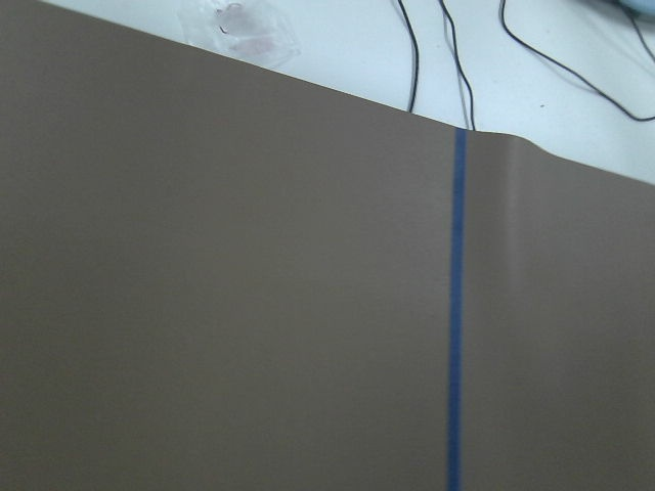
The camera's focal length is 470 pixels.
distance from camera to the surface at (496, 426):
0.367 metres
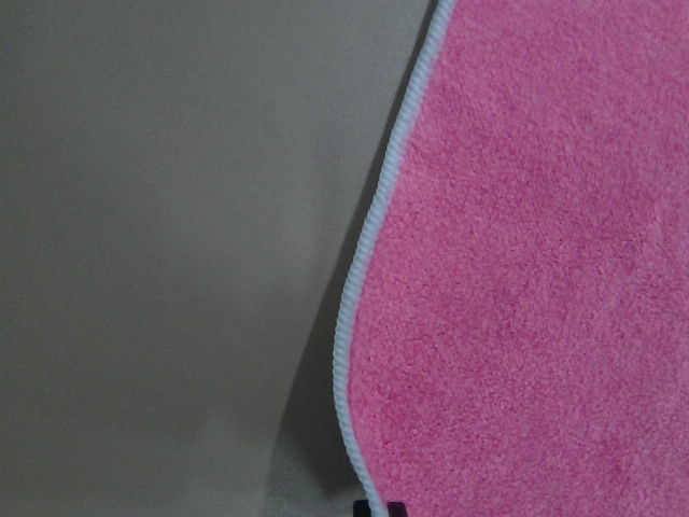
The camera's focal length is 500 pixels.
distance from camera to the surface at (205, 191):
0.154 metres
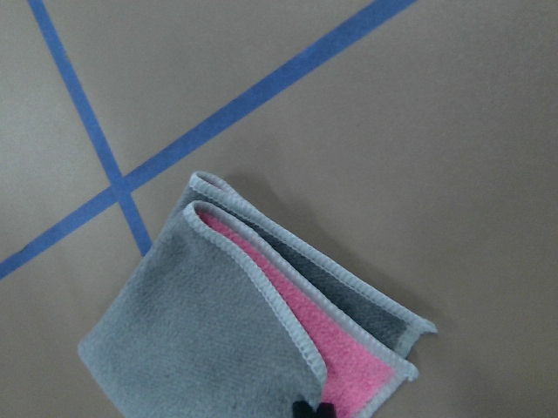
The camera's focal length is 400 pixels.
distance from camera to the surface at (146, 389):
0.209 metres
